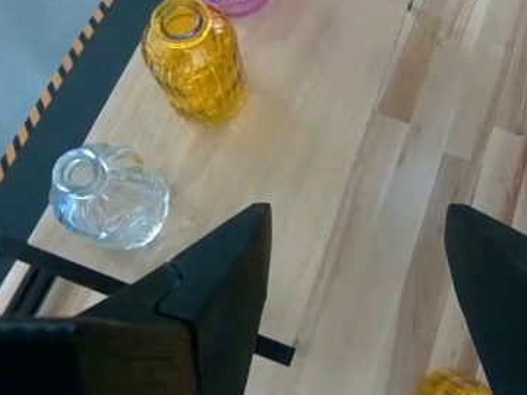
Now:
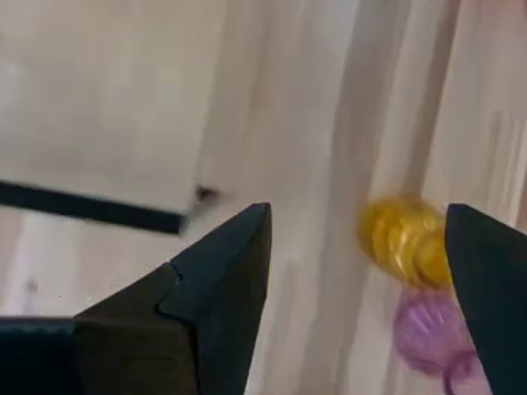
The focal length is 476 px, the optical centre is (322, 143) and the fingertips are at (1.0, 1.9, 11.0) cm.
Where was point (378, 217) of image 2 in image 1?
[435, 387]
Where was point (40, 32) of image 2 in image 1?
[208, 198]
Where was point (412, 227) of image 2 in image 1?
out of view
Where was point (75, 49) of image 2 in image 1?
[229, 212]
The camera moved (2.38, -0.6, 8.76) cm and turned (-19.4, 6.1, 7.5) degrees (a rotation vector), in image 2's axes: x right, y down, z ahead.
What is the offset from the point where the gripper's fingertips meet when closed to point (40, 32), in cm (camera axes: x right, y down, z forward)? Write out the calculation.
In image 1: (208, 198)
Lens distortion: small
Corrected for the turn = (208, 198) rotated by (19.4, -6.1, -7.5) degrees = (148, 53)
Disparity in x = 148 - 40 = 108 px
Pixels from centre = 148 - 322 = -174 px
Depth = (focal length * move right - pixels from centre * move ahead) / disparity = (476 * 2.38 - (-174) * 8.76) / 108 = (1132.88 - (-1524.24)) / 108 = 2657.12 / 108 = 24.6 cm
Right of the camera ~ -14.8 cm
Down from the camera ~ -5.7 cm
Offset = (right, down, depth) - fingertips = (-14.8, -5.7, 24.6) - (1.0, 1.9, 11.0) = (-15.8, -7.6, 13.6) cm
Between the fingers? no
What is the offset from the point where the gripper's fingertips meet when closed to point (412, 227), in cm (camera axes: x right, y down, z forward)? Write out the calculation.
In image 1: out of view, so can't triangulate
Depth by eye ~ 31.6 cm
Right of the camera = (x - centre x) * depth / focal length = (412 - 322) * 31.6 / 476 = 6.0 cm
Down from the camera = (y - centre y) * depth / focal length = (227 - 143) * 31.6 / 476 = 5.6 cm
Offset = (right, down, depth) - fingertips = (6.0, 5.6, 31.6) - (1.0, 1.9, 11.0) = (5.0, 3.7, 20.6) cm
Between the fingers? no
